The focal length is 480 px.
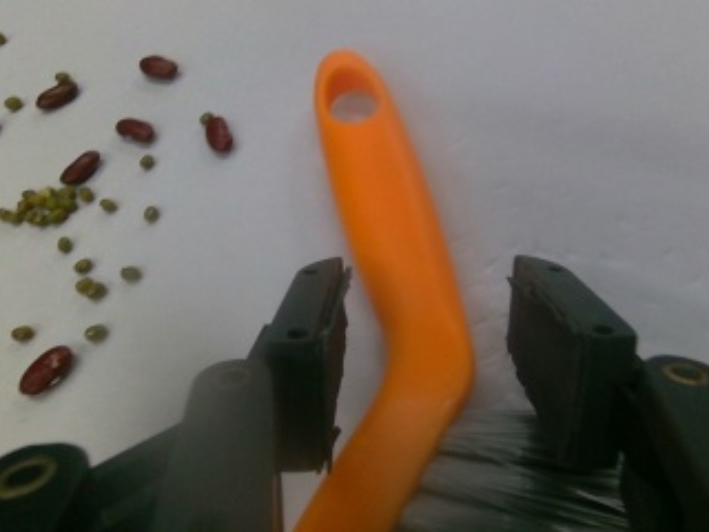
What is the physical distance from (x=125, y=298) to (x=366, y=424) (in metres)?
0.09

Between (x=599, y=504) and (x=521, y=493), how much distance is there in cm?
1.3

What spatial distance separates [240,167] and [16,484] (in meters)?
0.11

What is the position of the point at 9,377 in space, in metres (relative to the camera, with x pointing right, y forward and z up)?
(-0.093, 0.135, -0.030)

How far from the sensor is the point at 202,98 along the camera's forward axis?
17.3 cm

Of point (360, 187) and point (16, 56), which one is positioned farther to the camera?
point (16, 56)

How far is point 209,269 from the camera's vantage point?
5.47 inches

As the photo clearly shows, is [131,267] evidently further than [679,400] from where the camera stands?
Yes

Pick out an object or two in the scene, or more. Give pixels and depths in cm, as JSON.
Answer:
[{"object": "black bristles", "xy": [504, 488], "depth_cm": 8.3}, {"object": "brush handle", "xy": [393, 209], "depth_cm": 10.7}]

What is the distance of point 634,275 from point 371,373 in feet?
0.23

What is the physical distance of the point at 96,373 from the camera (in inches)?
5.14

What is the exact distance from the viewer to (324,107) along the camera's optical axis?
0.15m

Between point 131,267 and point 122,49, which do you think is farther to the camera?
point 122,49

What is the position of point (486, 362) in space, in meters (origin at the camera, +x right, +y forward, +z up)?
(0.028, 0.099, -0.020)

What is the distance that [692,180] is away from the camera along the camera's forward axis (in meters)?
0.12

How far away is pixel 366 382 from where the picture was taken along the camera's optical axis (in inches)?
4.32

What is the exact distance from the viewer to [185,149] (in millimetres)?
163

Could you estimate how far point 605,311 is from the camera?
7.2 cm
